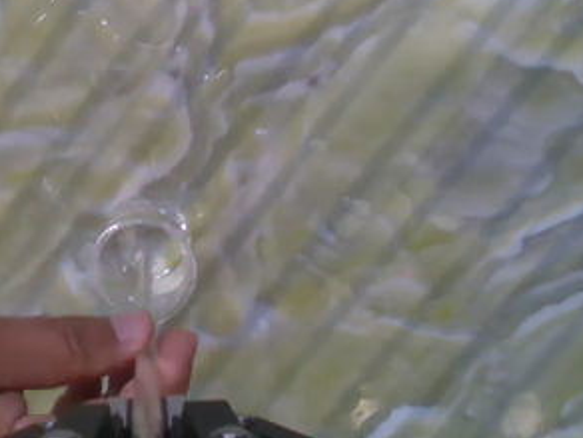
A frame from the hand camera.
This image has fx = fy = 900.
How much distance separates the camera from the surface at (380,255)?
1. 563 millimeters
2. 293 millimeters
1
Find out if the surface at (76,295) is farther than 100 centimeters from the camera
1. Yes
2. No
2
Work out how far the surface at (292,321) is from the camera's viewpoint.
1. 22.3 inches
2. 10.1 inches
1
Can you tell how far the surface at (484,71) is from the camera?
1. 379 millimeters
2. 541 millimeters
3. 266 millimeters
2
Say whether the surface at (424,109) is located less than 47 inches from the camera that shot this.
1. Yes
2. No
1
